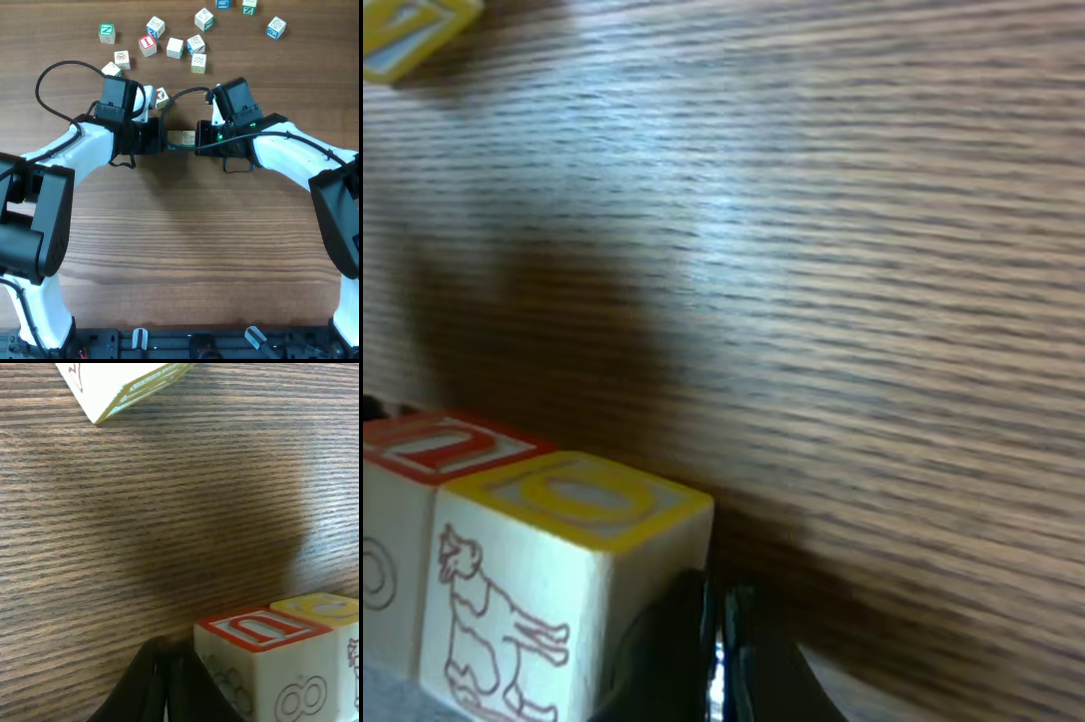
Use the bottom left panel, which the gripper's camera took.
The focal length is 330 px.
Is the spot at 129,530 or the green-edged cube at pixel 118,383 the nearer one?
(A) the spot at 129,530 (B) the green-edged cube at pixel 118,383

B

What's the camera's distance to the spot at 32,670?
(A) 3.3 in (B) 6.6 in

A

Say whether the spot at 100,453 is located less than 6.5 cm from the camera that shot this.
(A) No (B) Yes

A

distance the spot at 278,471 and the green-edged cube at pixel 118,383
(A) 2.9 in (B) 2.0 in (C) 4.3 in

A

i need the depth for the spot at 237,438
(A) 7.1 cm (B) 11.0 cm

B

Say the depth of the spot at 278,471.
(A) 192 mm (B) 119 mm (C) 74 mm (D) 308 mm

B

